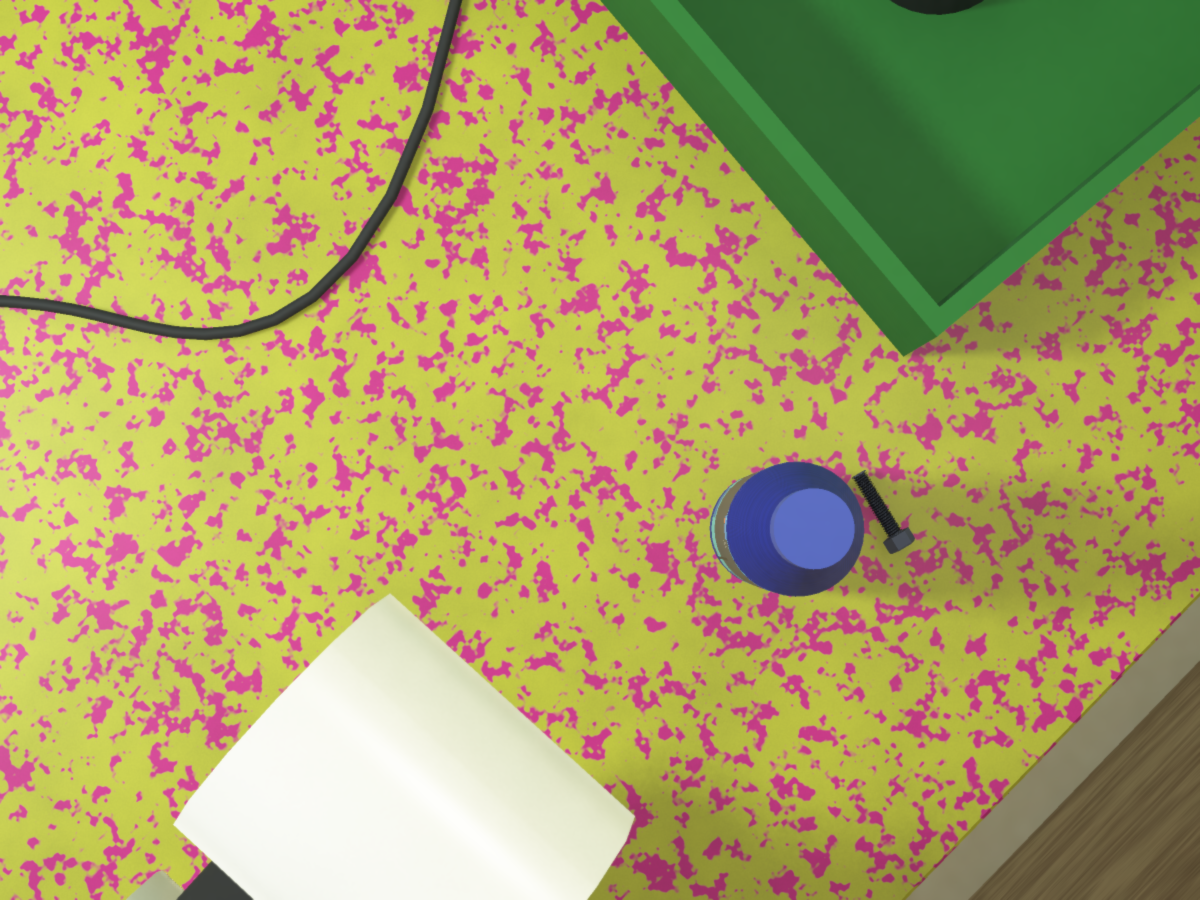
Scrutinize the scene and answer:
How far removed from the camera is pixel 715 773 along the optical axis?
717 millimetres

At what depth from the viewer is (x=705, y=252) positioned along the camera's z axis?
73.1 centimetres

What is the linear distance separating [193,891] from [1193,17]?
61.8 cm

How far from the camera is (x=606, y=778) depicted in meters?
0.718

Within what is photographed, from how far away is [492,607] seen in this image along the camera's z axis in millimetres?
722

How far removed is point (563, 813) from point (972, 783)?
45.5 centimetres

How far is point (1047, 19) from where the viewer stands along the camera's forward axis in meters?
0.733

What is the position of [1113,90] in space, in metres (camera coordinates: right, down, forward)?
(0.250, -0.175, 0.731)

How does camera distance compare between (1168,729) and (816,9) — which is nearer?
(816,9)

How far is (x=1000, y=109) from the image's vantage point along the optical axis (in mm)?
731

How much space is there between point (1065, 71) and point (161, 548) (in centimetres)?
49.7

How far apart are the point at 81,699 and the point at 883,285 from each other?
1.396 ft

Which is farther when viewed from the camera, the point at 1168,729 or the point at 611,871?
the point at 1168,729

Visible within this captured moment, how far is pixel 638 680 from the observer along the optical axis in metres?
0.720

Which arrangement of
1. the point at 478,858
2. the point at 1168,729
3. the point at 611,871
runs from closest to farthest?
the point at 478,858
the point at 611,871
the point at 1168,729

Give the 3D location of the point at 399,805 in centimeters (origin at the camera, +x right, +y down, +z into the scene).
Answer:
(-4.0, 7.0, 29.7)

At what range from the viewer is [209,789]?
0.301m
